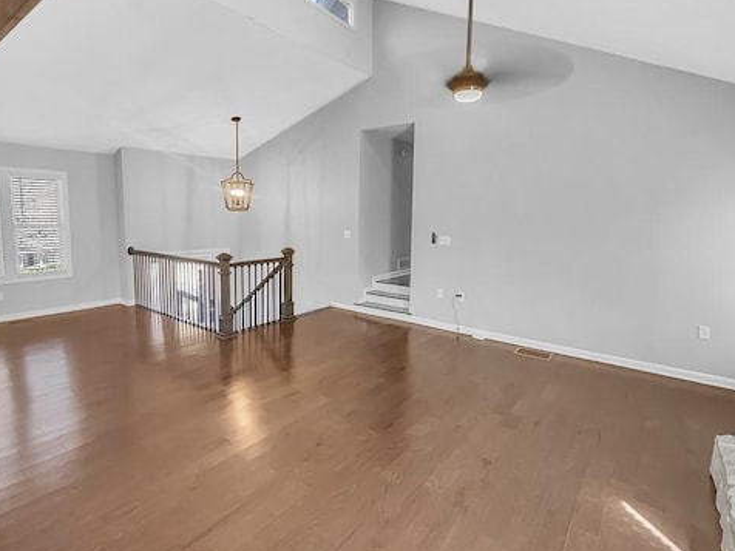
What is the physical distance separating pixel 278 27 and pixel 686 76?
405 cm

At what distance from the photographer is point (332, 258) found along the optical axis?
655cm

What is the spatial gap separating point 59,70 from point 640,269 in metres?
6.23

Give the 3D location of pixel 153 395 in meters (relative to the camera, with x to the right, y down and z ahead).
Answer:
(-1.77, 0.98, 3.44)

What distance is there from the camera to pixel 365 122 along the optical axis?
5833mm

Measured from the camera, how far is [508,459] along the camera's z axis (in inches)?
105

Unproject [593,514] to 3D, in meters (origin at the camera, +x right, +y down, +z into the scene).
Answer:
(1.22, 1.28, 2.20)

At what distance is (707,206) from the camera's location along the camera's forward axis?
357cm

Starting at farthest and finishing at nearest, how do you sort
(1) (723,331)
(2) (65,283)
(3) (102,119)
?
1. (2) (65,283)
2. (3) (102,119)
3. (1) (723,331)

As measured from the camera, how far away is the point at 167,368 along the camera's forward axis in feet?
13.2

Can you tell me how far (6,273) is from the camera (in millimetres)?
5562

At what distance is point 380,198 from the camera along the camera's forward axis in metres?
6.47

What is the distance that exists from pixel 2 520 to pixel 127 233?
203 inches

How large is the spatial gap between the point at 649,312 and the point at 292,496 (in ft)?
12.3

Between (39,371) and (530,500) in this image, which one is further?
(39,371)

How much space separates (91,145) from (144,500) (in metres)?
5.65

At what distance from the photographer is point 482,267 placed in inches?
196

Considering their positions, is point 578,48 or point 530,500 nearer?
point 530,500

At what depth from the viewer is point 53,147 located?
5.75m

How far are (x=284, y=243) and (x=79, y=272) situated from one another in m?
3.13

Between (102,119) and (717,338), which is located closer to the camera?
(717,338)

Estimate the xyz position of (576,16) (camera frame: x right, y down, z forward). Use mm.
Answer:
(1636, -2031, 2937)

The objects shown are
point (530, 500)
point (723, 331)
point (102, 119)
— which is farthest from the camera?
point (102, 119)
